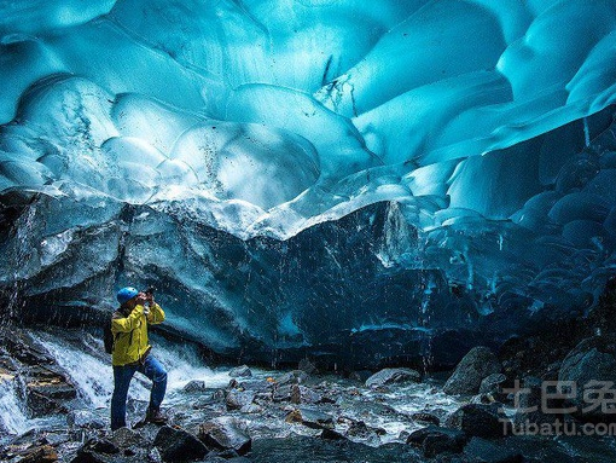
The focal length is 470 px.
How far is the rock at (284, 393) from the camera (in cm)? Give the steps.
Opposite edges: (271, 393), (294, 393)
Real size ≈ 38.3 cm
Size in the image = 294 - 271 = 23 px
Distance from the camera = focal length * real size / size in the image = 470 * 38.3 / 23 = 782.7 cm
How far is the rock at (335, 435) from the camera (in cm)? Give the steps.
Opposite edges: (320, 434), (346, 438)
Real size ≈ 30.2 cm
Size in the image = sqrt((346 - 320)^2 + (438 - 434)^2) = 26 px
Distance from the camera = focal length * real size / size in the image = 470 * 30.2 / 26 = 545.9 cm
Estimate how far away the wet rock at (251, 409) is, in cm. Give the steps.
Opposite edges: (240, 409), (262, 409)
Real size ≈ 33.2 cm
Size in the image = 262 - 240 = 22 px
Distance from the camera = focal length * real size / size in the image = 470 * 33.2 / 22 = 709.3 cm
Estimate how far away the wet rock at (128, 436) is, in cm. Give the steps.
Opposite edges: (110, 441), (141, 434)
Real size ≈ 31.8 cm
Size in the image = sqrt((141 - 110)^2 + (441 - 434)^2) = 32 px
Distance from the camera = focal length * real size / size in the image = 470 * 31.8 / 32 = 467.1 cm
